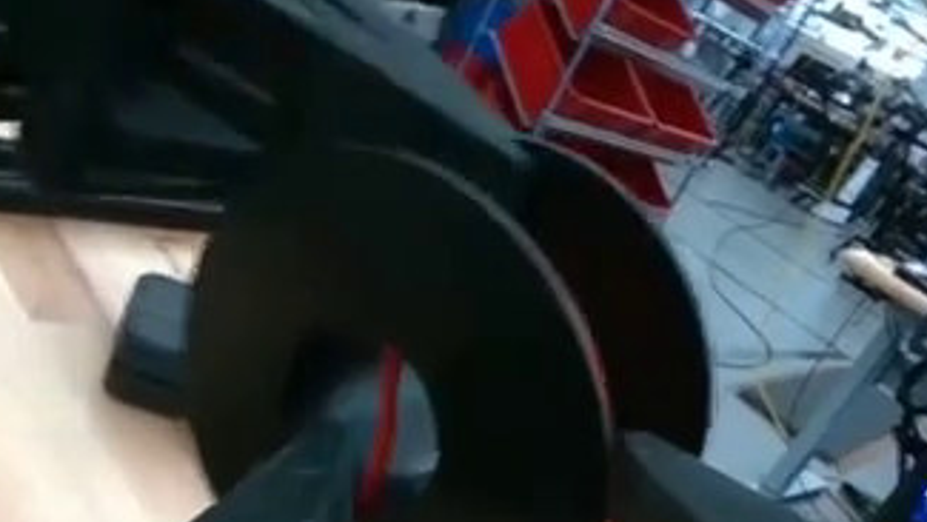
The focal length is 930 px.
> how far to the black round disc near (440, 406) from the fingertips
Approx. 0.4 in.
